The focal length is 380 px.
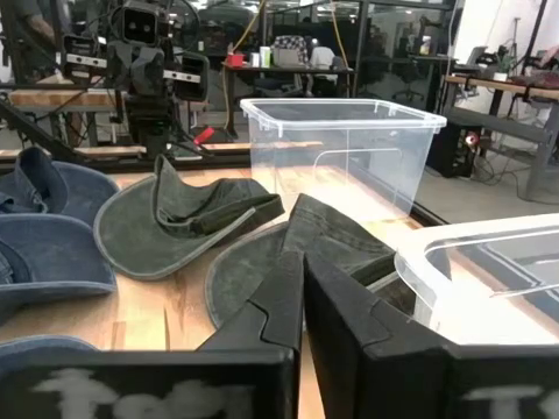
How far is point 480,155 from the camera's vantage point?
3.504m

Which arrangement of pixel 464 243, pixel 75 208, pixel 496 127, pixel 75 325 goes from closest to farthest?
pixel 464 243
pixel 75 325
pixel 75 208
pixel 496 127

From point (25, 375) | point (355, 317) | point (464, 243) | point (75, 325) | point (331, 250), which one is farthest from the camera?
point (331, 250)

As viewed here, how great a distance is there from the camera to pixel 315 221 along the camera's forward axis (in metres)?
0.430

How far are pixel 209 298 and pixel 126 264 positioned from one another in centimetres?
11.0

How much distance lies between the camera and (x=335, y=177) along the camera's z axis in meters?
0.507

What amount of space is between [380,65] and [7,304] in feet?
13.014

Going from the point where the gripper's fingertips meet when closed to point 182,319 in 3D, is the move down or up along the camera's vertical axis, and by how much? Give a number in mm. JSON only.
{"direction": "down", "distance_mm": 81}

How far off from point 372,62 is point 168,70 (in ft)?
11.946

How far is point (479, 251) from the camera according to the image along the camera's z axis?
0.243m

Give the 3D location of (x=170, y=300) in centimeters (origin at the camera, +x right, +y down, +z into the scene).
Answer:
(-10.5, 8.8, 36.5)

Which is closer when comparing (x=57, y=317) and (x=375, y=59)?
(x=57, y=317)

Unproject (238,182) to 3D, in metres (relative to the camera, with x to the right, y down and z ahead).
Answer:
(-0.057, -0.038, 0.522)

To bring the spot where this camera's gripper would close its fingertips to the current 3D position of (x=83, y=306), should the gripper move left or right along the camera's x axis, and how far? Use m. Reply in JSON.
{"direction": "left", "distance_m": 0.192}

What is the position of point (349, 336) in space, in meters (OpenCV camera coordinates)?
(0.012, 0.022, 0.064)

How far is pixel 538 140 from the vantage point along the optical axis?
9.500ft

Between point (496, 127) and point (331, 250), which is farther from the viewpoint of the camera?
point (496, 127)

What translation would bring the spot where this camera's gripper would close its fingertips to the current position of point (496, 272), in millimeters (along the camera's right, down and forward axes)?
(134, 24, 141)

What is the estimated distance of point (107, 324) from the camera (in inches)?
12.99

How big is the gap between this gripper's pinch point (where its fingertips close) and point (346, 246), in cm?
33.8

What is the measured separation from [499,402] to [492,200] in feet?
11.504

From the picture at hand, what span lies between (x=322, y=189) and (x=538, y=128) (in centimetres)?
313.2

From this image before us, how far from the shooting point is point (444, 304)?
189 mm

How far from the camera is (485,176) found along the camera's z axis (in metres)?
3.565

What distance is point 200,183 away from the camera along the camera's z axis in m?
0.662

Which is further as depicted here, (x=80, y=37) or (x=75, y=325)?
(x=80, y=37)

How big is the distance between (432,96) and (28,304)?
4168 millimetres
